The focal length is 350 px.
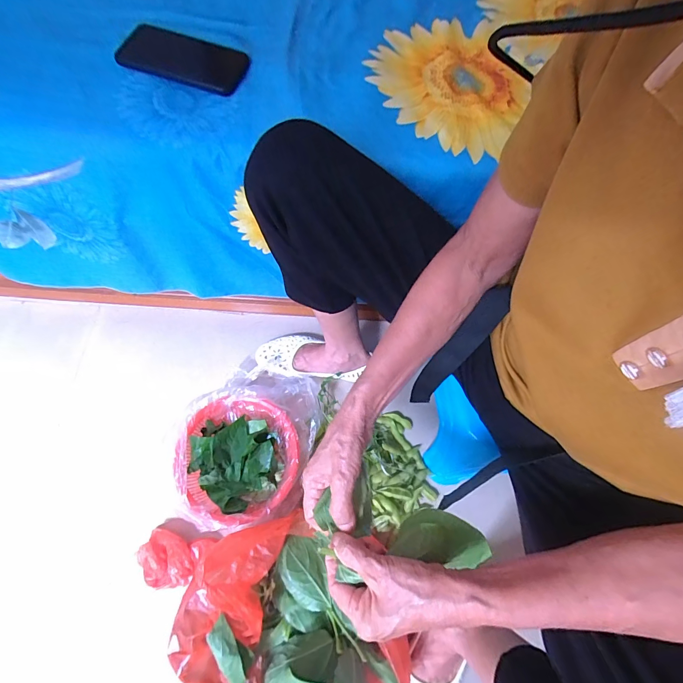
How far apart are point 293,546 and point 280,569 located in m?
0.035

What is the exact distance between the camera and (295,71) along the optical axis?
45.1 cm

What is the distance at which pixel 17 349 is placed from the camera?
26.40 inches

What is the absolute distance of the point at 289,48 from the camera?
464mm

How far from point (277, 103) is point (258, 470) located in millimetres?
521

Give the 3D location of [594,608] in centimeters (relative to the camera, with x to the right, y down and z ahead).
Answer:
(17.5, 18.5, 24.6)

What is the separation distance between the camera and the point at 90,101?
0.424m

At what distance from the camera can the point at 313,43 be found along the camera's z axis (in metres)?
0.477

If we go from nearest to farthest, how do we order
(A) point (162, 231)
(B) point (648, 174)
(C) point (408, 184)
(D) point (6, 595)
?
(B) point (648, 174), (C) point (408, 184), (A) point (162, 231), (D) point (6, 595)

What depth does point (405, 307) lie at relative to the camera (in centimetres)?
36.9

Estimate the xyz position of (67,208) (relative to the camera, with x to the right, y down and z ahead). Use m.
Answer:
(-0.372, -0.181, 0.473)

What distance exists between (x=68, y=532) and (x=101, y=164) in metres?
0.652

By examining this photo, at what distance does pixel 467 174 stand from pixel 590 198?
24.1cm

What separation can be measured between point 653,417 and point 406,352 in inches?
7.39

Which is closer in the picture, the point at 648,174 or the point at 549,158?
the point at 648,174

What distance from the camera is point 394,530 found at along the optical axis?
588 millimetres

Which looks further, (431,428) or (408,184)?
(431,428)

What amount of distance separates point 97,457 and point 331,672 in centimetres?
55.9

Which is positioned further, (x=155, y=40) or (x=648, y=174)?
(x=155, y=40)

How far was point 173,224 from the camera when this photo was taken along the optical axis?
0.497 m

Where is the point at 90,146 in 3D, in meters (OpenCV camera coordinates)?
(-0.296, -0.230, 0.412)

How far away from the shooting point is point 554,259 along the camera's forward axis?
9.82 inches

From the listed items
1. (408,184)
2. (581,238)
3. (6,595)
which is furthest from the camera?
(6,595)
